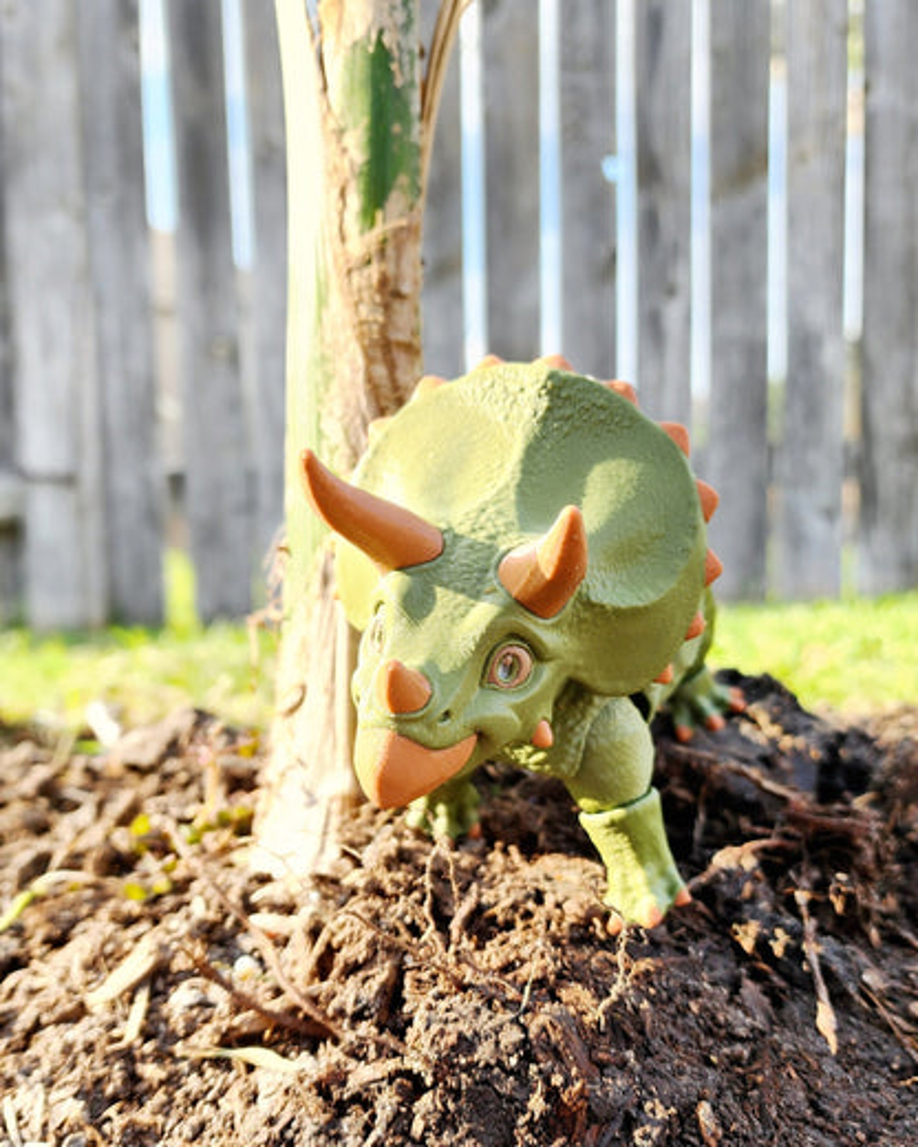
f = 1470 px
Input: Edge to edge, how wide is the green dinosaur toy?
Output: About 96 mm across.
Input: What's the depth of the green dinosaur toy in this frame?
Output: Looks like 358 mm.
